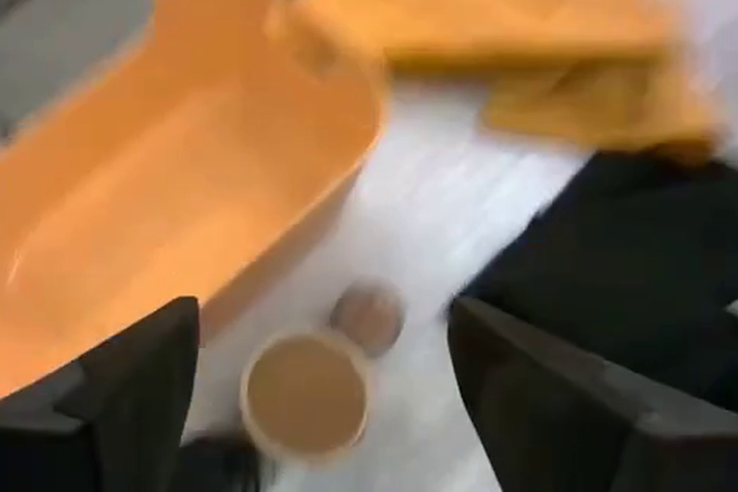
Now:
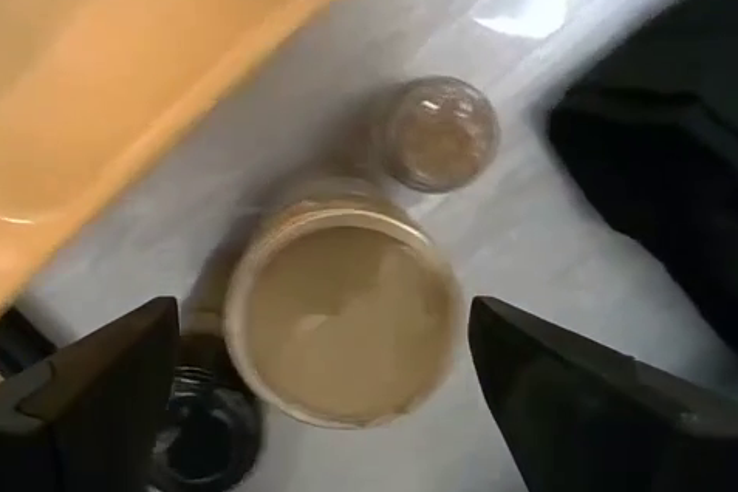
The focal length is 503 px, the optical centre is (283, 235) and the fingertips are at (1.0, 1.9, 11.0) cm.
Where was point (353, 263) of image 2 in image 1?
[317, 365]
